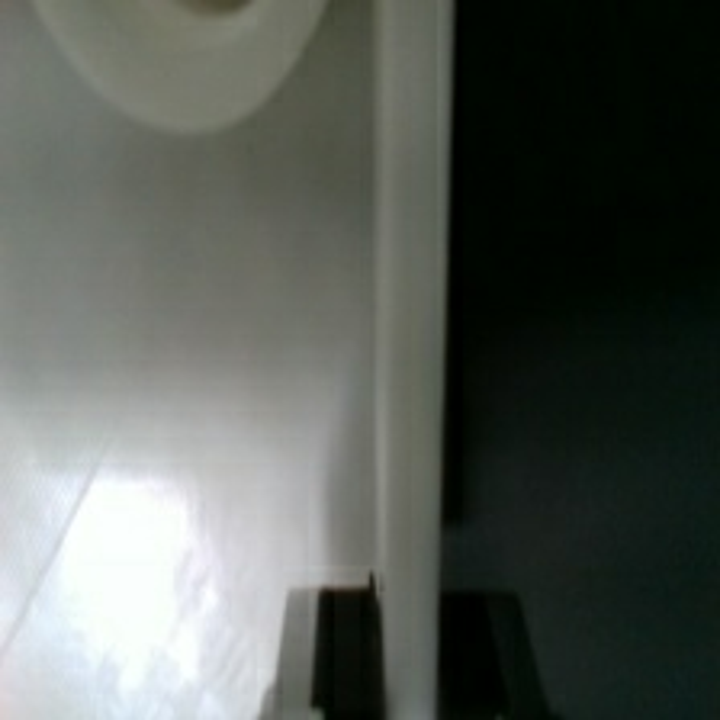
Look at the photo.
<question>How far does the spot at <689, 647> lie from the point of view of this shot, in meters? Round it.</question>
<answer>~0.12m</answer>
